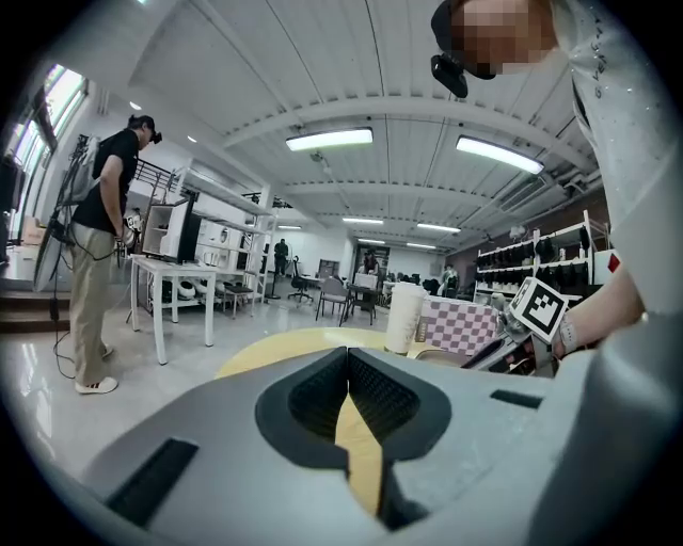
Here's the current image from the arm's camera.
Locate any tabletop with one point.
(279, 347)
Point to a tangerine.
I can't tell, because I don't see any tangerine.
